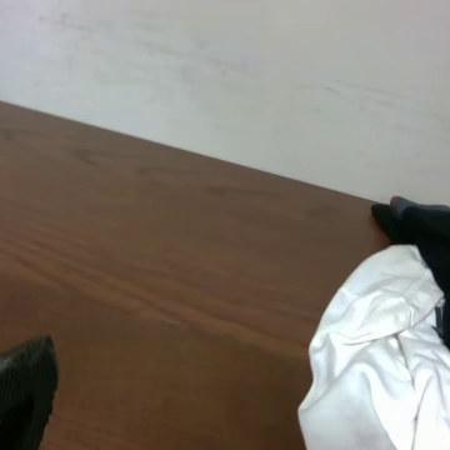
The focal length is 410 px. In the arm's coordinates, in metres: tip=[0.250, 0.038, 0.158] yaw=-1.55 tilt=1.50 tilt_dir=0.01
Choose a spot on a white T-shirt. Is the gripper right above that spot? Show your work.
White T-shirt: at (385, 350)
Where the gripper would land: below the picture
Gap right in the picture ≈ 0.121 m
Gap up in the picture ≈ 0.161 m
Picture right, in the arm's axes = (cos(yaw), sin(yaw)) = (cos(-1.55), sin(-1.55)) = (0.021, -1.000)
Picture up, in the arm's axes = (-sin(yaw), cos(yaw)) = (1.000, 0.021)
Move = gap right · picture right + gap up · picture up = 0.121 · (0.021, -1.000) + 0.161 · (1.000, 0.021) = (0.164, -0.118) m
New position = tip + move = (0.250, 0.038) + (0.164, -0.118) = (0.414, -0.080) m
Length of the move = √(0.164² + (-0.118)²) = 0.202 m
Lined up (within 0.02 m)? 0.202 ≥ 0.02, so no
